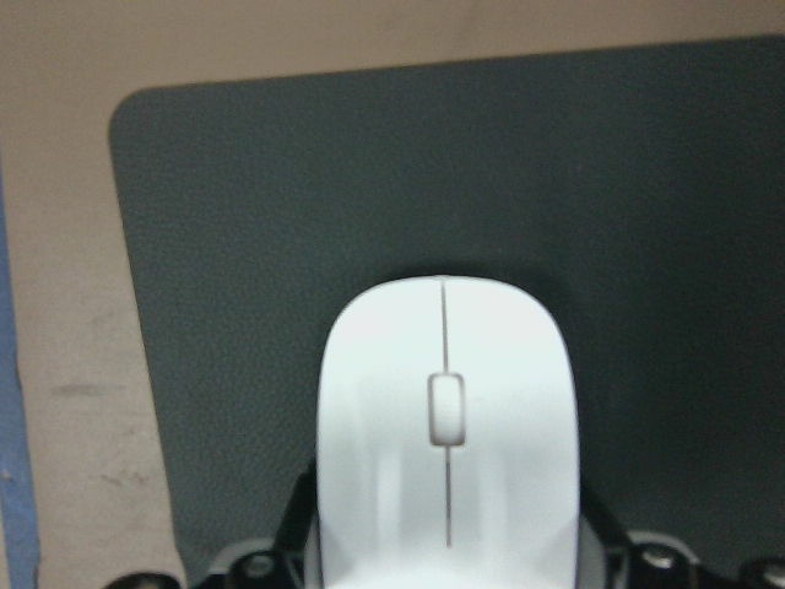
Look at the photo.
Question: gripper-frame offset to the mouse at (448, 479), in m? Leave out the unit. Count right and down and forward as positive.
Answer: 0.000, -0.021, -0.033

